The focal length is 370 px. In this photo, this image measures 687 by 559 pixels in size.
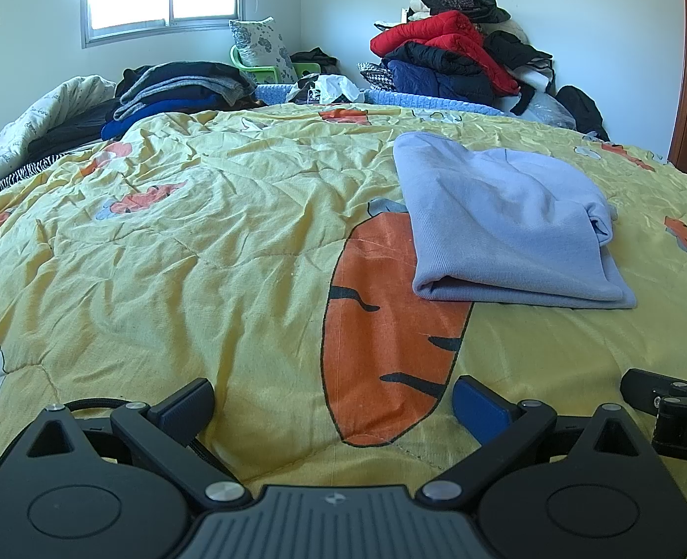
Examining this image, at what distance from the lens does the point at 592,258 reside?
0.651 feet

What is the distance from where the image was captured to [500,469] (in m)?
0.062

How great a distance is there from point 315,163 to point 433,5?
5.371 feet

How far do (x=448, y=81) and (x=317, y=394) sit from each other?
1.541 metres

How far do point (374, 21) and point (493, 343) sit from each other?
2.556m

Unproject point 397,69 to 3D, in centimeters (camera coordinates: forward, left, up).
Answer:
(141.9, -24.1, 92.1)

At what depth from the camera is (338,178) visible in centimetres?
32.5

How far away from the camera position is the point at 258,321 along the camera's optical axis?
0.175m

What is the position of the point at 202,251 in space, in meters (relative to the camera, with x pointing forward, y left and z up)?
(0.228, 0.092, 0.019)

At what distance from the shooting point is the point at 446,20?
1.232 meters

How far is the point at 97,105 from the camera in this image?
727 millimetres

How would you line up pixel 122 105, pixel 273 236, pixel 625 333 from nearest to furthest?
pixel 625 333
pixel 273 236
pixel 122 105

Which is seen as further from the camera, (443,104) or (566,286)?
(443,104)

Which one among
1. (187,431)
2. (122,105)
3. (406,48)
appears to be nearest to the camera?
(187,431)

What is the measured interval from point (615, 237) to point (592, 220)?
0.085m

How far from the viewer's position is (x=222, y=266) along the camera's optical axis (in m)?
0.213

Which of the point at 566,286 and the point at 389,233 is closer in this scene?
the point at 566,286

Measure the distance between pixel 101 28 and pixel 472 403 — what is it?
2.241 metres

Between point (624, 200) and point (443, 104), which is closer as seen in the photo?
point (624, 200)

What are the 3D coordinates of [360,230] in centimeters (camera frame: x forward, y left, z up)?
(25.2, -1.2, 3.3)

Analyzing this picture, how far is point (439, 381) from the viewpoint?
0.150m

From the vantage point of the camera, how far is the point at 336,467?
0.384 feet

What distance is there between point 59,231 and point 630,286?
1.500 feet
